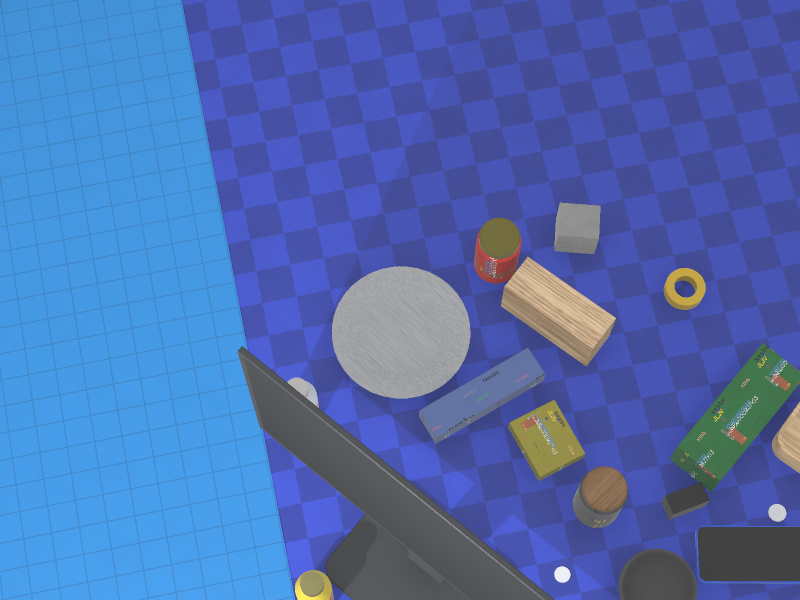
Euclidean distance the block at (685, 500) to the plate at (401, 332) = 0.45 metres.
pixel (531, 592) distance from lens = 1.81 metres.
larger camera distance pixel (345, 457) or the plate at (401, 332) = The plate at (401, 332).
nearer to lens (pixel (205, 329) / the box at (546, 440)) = The box at (546, 440).
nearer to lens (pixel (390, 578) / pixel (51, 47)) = Pixel (390, 578).
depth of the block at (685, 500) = 2.27 metres.
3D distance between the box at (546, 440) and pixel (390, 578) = 0.28 metres.
